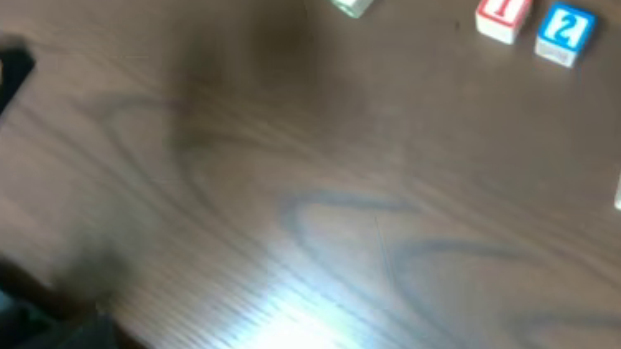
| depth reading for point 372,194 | 40.8 centimeters. |
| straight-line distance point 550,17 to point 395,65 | 12.1 centimeters. |
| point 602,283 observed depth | 34.3 centimeters. |
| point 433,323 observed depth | 37.7 centimeters. |
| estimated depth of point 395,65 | 41.8 centimeters. |
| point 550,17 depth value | 35.2 centimeters. |
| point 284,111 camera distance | 44.5 centimeters. |
